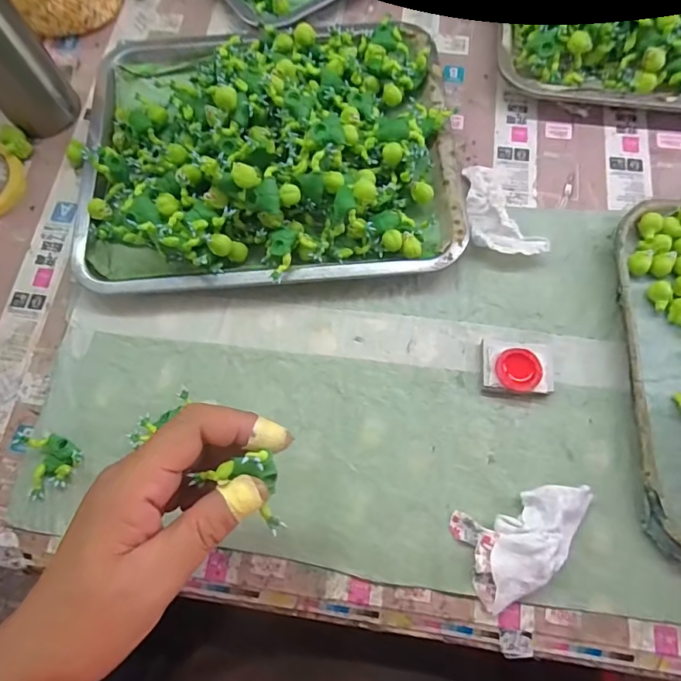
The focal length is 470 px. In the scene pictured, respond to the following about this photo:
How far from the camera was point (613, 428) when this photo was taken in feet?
1.103

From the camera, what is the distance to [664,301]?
0.354 m

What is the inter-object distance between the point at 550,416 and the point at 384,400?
0.120 m

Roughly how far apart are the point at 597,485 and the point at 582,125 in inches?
12.44

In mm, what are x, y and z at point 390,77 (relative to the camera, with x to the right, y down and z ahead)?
(44, -230, 408)

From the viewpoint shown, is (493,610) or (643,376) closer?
(493,610)

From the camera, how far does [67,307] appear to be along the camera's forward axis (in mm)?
380

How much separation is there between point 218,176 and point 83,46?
0.294 m

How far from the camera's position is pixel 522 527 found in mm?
300

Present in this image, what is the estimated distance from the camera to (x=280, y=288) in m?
0.380

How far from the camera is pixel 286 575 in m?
0.313

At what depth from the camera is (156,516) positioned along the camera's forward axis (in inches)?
8.47

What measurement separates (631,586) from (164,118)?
49.6cm

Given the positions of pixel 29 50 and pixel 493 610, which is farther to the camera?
pixel 29 50

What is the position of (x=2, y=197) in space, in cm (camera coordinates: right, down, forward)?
(-30.3, -12.9, 41.7)

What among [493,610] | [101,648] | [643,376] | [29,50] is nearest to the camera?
[101,648]

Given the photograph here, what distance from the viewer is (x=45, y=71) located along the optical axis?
1.333 ft

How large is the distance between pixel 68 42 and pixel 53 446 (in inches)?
16.36

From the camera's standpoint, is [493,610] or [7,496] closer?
[493,610]

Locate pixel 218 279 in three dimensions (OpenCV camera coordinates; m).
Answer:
(-0.095, -0.048, 0.362)

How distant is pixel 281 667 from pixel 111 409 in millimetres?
230

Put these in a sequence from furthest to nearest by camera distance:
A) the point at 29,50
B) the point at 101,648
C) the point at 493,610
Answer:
the point at 29,50 → the point at 493,610 → the point at 101,648

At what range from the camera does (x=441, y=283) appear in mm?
375
